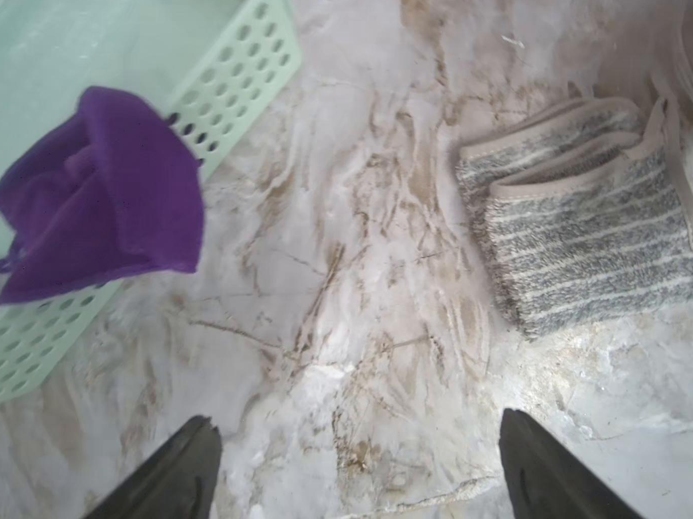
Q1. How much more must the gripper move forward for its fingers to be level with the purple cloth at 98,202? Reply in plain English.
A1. The forward offset of the purple cloth from the gripper's fingertips along the tool axis is 0.099 m.

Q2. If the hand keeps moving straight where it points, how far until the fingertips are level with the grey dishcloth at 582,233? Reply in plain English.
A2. To be level with the grey dishcloth at 582,233, the gripper must still advance 0.121 m.

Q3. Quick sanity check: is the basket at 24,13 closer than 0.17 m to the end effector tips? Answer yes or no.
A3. no

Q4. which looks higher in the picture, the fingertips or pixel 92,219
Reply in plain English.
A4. In the picture, pixel 92,219 appears higher than the fingertips.

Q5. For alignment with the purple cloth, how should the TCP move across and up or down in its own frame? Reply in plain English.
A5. For the TCP to aim directly at the purple cloth, the required in-plane correction is 0.134 m left and 0.024 m up.

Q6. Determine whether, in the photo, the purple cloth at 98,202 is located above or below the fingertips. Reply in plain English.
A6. In the photo, the purple cloth at 98,202 is above the fingertips.

